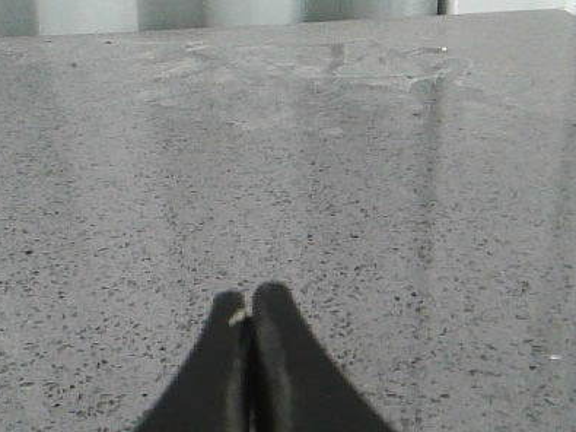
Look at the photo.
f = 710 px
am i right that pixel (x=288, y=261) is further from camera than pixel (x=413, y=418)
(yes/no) yes
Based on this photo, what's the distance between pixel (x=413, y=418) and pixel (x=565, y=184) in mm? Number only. 191
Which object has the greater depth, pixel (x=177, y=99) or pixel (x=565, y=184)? pixel (x=177, y=99)
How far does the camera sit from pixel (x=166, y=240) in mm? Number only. 331
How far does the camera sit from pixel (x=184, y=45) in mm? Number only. 647
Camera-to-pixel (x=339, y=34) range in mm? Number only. 669
